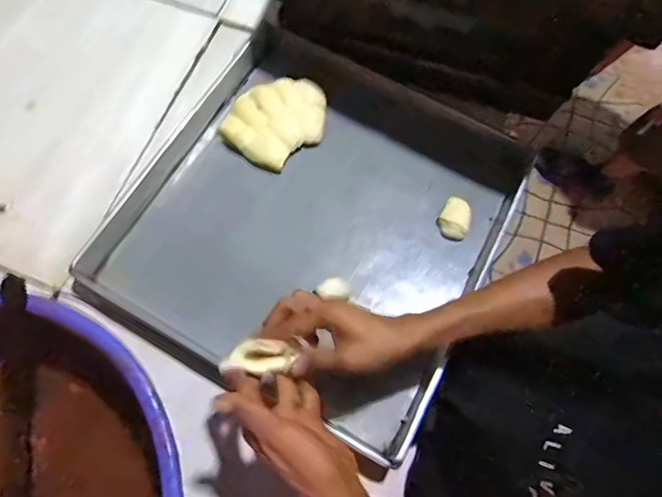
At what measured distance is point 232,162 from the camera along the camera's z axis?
645mm

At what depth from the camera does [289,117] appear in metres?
0.646

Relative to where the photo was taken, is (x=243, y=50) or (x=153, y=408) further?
(x=243, y=50)

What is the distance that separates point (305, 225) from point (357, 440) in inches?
11.42

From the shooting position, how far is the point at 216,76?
695 mm

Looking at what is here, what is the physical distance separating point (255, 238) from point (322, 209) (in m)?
0.104

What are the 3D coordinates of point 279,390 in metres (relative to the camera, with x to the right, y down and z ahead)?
(-0.048, 0.130, 0.401)

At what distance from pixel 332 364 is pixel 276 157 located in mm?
345

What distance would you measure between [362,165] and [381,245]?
12.7 cm

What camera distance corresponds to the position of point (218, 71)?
2.294 feet

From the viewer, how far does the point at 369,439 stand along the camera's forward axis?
51.2 cm

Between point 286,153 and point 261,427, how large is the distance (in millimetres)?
422

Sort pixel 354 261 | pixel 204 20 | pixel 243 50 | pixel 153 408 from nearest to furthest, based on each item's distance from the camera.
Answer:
pixel 153 408 → pixel 354 261 → pixel 243 50 → pixel 204 20

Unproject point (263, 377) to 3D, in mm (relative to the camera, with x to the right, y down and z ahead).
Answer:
(-63, 119, 402)

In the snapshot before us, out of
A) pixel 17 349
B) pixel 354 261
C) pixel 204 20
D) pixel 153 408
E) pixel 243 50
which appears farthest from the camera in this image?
pixel 204 20

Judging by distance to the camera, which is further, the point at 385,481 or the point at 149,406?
the point at 385,481

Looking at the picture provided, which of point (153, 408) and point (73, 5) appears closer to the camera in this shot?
point (153, 408)

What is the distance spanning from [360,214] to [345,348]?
0.870ft

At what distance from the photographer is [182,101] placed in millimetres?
692

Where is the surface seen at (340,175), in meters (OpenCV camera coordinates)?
(0.014, -0.107, 0.641)

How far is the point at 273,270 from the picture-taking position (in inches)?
24.19

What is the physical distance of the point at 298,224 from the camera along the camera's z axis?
0.626 meters

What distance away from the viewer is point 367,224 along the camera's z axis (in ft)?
2.040
